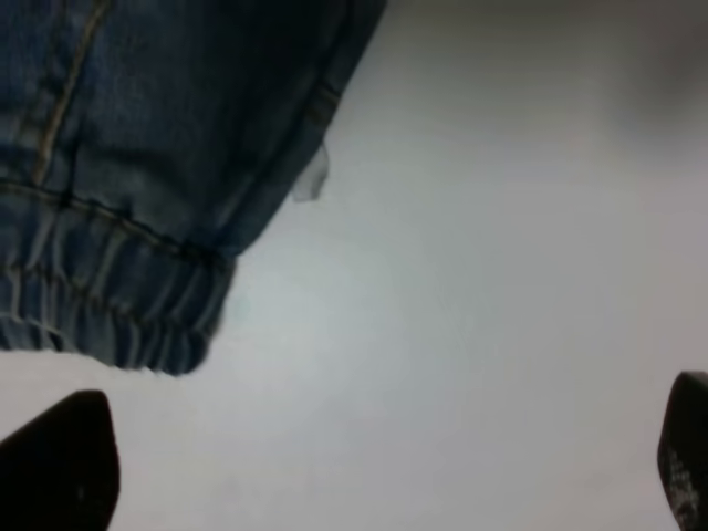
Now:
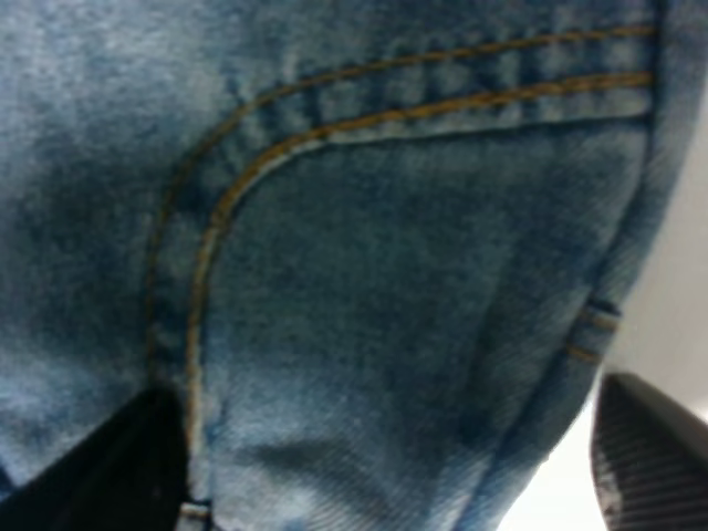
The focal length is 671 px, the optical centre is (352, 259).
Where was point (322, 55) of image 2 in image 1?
out of view
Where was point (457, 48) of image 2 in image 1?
out of view
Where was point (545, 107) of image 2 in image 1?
out of view
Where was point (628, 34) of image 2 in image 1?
out of view
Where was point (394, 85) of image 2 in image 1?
out of view
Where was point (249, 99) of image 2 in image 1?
out of view
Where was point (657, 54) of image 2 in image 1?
out of view
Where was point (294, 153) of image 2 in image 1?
out of view
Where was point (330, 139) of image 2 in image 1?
out of view
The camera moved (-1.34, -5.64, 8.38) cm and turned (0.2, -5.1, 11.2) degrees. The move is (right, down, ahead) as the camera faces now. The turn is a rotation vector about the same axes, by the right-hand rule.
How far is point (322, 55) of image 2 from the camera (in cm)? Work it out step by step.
Same point in image 1: out of view, so can't triangulate
Estimated depth ≈ 9.7 cm
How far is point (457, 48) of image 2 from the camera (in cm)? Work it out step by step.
Same point in image 1: out of view, so can't triangulate
Estimated depth ≈ 9.5 cm
